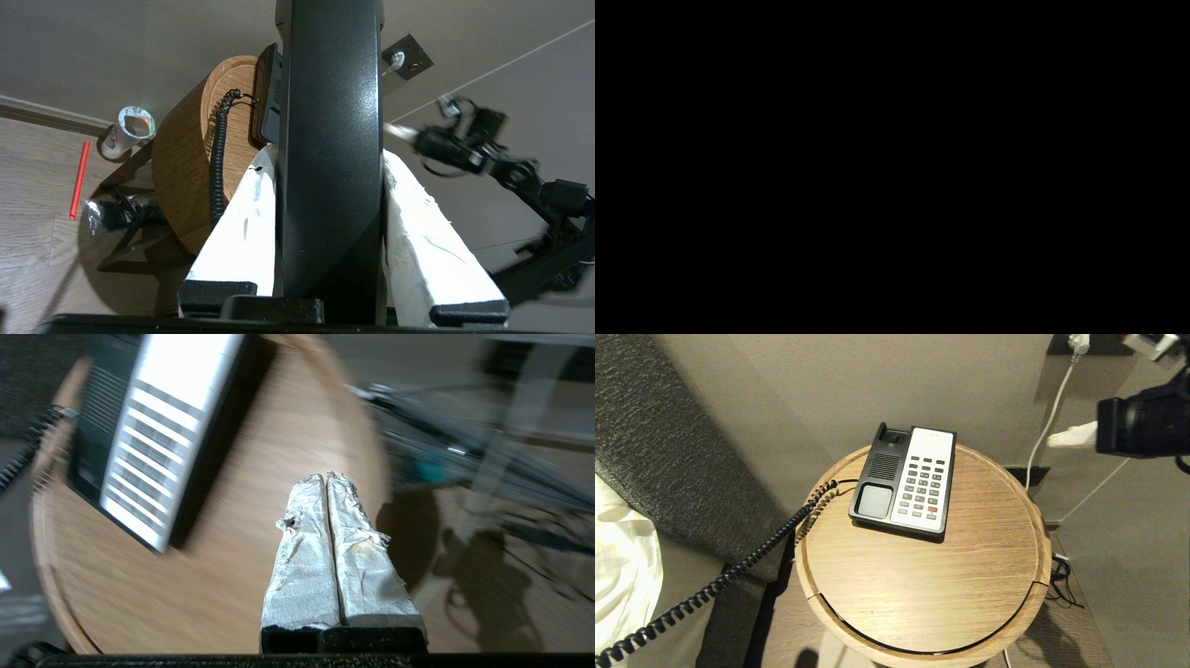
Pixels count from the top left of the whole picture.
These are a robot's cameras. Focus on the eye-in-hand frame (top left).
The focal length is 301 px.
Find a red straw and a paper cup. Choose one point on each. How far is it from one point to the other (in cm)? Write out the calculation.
Red straw: pixel (78, 179), depth: about 82.3 cm
Paper cup: pixel (128, 132), depth: about 79.9 cm
Offset in the image plane: about 20.1 cm
Depth offset = 82.3 - 79.9 = 2.4 cm
Straight-line distance = sqrt(offset in the image plane^2 + depth offset^2) = sqrt(20.1^2 + 2.4^2) = 20.2 cm
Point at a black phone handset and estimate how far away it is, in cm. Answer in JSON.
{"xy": [330, 116], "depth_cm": 9.5}
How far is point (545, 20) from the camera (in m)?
0.78
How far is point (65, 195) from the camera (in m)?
0.79
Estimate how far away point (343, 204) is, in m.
0.09
